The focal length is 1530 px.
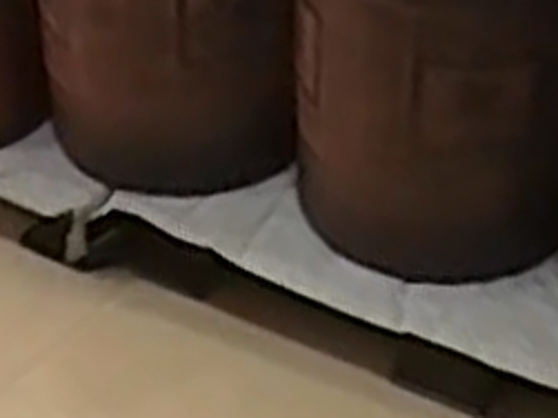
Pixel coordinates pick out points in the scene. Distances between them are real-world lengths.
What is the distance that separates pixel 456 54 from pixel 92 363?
75.3cm

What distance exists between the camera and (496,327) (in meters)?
1.92

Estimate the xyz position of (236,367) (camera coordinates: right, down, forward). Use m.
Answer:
(-0.057, 0.215, 2.109)

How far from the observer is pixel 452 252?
6.334 feet

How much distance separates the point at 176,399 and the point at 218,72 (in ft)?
1.47

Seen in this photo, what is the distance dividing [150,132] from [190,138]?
60 mm

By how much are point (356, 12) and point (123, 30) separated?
14.44 inches

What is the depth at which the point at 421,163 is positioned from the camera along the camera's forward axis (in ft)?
5.82

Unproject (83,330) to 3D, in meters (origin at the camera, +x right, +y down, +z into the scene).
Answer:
(-0.274, 0.169, 2.189)

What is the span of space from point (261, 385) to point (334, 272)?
0.668 ft

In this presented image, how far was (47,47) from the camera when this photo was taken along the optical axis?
6.783ft

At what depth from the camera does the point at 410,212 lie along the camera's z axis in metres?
1.86

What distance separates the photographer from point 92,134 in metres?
2.25

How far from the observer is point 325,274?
6.601 feet

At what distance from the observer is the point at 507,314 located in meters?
1.94

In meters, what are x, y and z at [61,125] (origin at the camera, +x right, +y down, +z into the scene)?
(-0.319, -0.123, 2.269)

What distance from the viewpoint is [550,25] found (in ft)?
5.55
